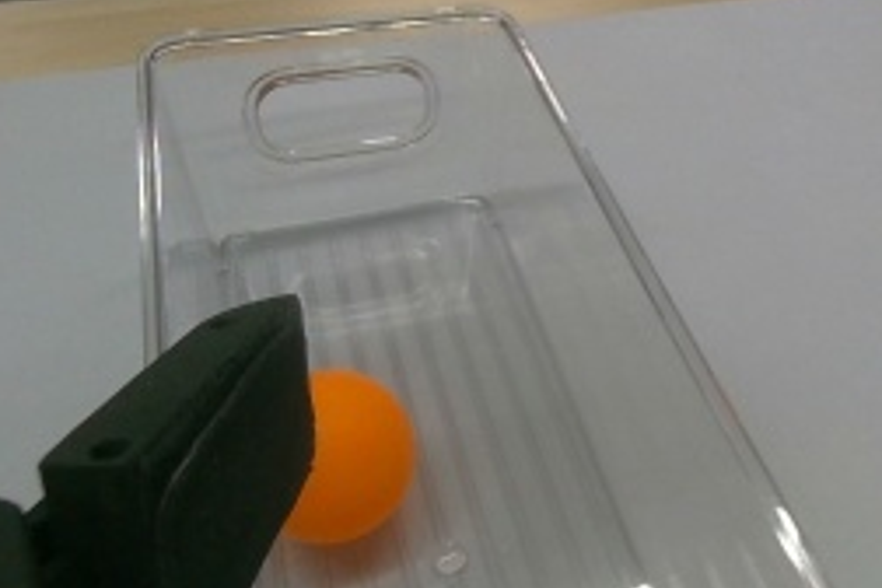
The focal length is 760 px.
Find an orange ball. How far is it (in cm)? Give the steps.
Position in the image: (362, 474)
Opposite edges: (342, 540), (369, 378)
Span in the image = sqrt((369 - 342)^2 + (540 - 378)^2) = 164 px
True span: about 3.8 cm
Depth = focal length * true span / span in the image = 760 * 3.8 / 164 = 17.6 cm
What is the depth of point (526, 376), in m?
0.228
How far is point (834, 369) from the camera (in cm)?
24.0
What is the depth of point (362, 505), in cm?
17.5
